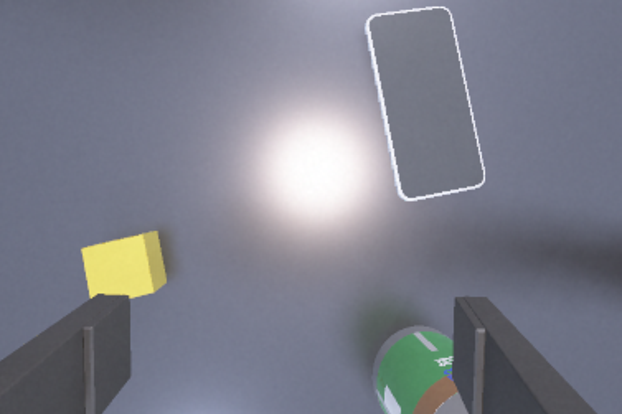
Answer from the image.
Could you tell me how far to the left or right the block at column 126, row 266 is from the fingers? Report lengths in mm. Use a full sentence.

Seen from the wrist camera, the block at column 126, row 266 is offset from the fingertips by 119 mm left.

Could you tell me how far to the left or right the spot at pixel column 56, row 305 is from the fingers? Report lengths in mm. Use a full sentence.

Seen from the wrist camera, the spot at pixel column 56, row 305 is offset from the fingertips by 177 mm left.

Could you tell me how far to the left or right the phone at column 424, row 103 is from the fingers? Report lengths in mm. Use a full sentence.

Seen from the wrist camera, the phone at column 424, row 103 is offset from the fingertips by 80 mm right.

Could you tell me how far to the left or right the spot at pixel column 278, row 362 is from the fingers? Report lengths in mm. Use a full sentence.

Seen from the wrist camera, the spot at pixel column 278, row 362 is offset from the fingertips by 30 mm left.

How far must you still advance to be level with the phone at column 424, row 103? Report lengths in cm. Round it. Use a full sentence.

Measured along the approach axis, the fingertips are short of the phone at column 424, row 103 by 24 cm.

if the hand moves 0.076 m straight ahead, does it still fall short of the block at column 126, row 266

Yes.

